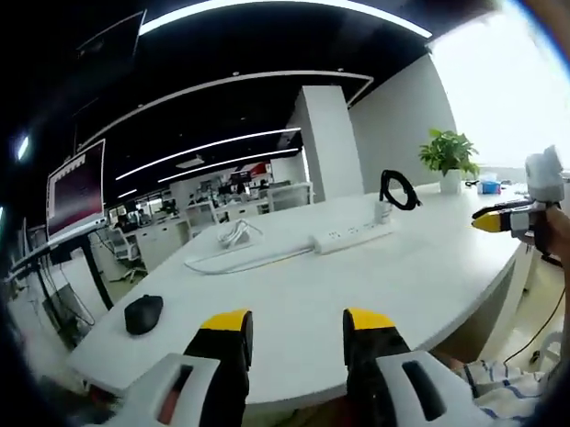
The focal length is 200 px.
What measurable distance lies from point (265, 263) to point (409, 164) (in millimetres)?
3012

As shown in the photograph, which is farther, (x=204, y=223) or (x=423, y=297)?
(x=204, y=223)

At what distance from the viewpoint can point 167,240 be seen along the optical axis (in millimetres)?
2402

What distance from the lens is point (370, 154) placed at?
11.349 feet

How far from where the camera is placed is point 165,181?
455.0cm

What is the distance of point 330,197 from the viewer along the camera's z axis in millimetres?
3044

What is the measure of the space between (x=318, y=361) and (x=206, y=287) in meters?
0.235

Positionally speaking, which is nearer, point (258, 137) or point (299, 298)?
point (299, 298)

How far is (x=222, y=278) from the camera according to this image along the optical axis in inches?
12.66

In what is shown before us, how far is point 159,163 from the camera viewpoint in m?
4.460

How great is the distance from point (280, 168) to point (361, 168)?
2159 millimetres

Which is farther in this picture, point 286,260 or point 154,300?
point 286,260

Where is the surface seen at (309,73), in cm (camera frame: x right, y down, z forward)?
(34.1, -214.1, 239.1)

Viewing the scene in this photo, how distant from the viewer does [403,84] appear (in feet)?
6.678

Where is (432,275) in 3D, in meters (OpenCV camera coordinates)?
(0.188, 0.077, 0.186)

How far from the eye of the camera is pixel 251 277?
30.8 centimetres

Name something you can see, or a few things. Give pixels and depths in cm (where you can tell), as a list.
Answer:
- white power strip [352, 237]: 37.4 cm
- white charger [234, 234]: 58.4 cm
- white desk [395, 285]: 19.5 cm
- potted plant [449, 156]: 68.6 cm
- black mouse [143, 312]: 19.2 cm
- monitor [75, 188]

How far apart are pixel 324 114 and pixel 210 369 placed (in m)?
3.298
